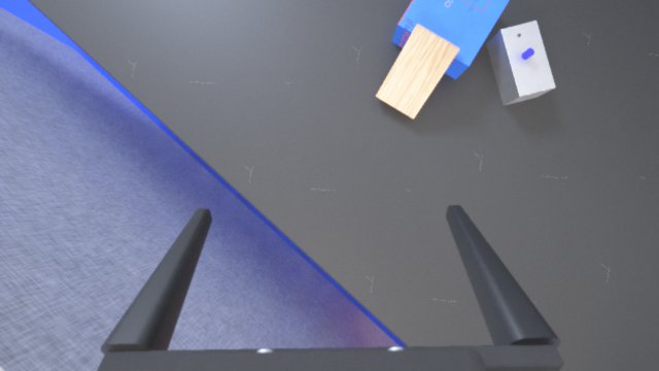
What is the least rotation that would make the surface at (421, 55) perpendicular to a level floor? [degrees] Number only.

56

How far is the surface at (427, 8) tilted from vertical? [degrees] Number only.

90

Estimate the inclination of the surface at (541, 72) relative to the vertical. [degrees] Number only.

90

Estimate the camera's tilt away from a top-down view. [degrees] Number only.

2

